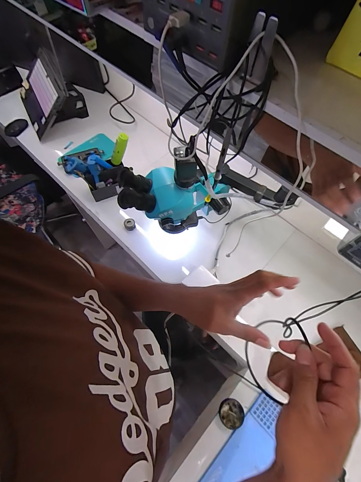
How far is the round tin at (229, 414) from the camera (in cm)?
57.3
